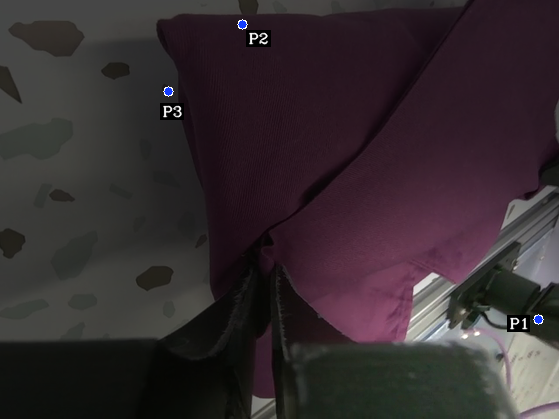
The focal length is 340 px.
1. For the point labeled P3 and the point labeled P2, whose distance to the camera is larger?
point labeled P3
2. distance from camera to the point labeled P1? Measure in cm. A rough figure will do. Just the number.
44
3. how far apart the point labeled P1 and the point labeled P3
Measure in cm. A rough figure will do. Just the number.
52
